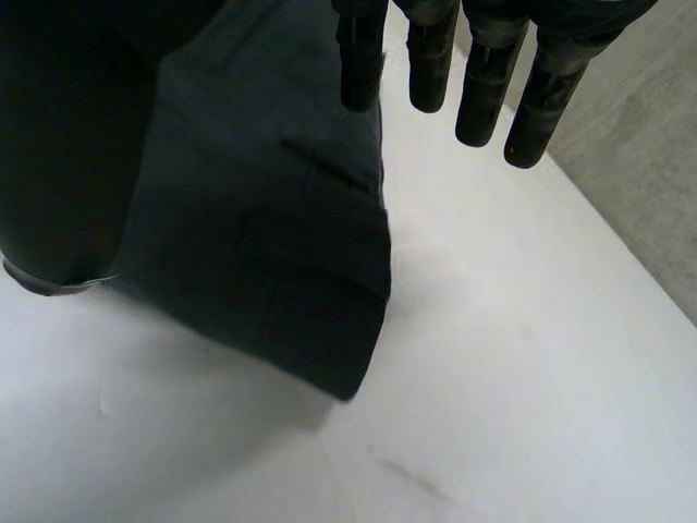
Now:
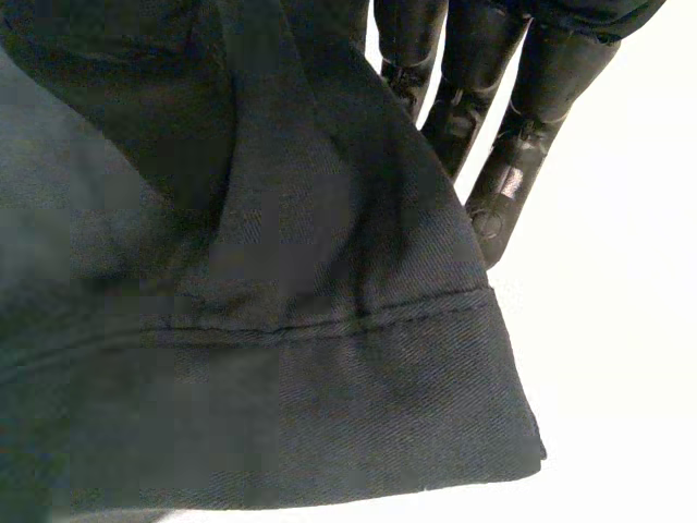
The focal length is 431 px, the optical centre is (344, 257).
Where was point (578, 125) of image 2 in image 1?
out of view
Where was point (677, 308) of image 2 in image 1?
out of view
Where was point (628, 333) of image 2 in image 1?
out of view
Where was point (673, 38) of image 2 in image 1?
out of view
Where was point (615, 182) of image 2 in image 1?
out of view
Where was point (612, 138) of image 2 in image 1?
out of view
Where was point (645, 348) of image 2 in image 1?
out of view
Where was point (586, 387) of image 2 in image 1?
out of view
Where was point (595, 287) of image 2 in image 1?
out of view
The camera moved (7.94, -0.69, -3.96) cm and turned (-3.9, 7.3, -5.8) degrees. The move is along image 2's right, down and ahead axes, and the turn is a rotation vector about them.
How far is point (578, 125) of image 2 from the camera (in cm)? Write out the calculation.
In image 1: out of view, so can't triangulate
Estimated depth ≈ 55.3 cm
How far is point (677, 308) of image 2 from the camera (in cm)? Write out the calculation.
In image 1: out of view, so can't triangulate
Estimated depth ≈ 50.3 cm
